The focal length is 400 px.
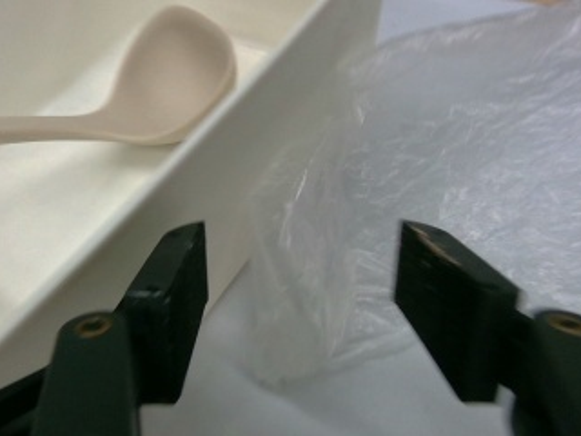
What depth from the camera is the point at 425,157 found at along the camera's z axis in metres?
0.196

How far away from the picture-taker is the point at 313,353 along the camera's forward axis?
151mm

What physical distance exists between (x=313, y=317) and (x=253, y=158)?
0.228 ft

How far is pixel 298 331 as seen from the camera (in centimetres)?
15.6

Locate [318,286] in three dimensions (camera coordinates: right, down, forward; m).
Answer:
(0.011, 0.028, 0.165)

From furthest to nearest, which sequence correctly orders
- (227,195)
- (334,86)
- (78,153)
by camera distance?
(78,153), (334,86), (227,195)

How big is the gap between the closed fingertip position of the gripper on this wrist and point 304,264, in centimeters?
6.0

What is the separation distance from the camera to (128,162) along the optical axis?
0.210 metres

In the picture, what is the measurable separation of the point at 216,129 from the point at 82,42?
0.712 feet

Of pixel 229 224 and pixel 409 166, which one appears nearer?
pixel 229 224

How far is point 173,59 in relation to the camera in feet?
0.721

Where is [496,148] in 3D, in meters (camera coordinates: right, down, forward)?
(0.098, -0.033, 0.194)

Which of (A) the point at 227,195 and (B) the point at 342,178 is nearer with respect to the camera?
(A) the point at 227,195

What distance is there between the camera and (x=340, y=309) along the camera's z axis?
159 mm

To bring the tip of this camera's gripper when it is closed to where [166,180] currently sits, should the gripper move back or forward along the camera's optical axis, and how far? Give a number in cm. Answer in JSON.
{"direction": "back", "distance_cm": 2.5}

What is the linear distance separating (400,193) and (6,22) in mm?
234

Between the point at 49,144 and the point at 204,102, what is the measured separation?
0.101 meters

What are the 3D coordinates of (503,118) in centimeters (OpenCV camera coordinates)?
(10.6, -5.0, 20.4)

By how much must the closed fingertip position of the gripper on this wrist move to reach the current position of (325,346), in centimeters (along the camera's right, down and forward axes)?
(1.2, 4.2, 3.9)

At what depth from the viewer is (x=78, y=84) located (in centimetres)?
25.4

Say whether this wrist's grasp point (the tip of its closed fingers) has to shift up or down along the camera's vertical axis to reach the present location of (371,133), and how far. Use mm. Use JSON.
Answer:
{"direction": "up", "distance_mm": 50}

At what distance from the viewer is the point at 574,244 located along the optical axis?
164mm

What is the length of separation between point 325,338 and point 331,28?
0.110 meters

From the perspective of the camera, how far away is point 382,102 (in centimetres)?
22.1

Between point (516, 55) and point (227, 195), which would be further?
point (516, 55)

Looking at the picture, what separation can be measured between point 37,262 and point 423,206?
18.4 centimetres

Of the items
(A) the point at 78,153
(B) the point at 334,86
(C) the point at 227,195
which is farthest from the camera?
(A) the point at 78,153
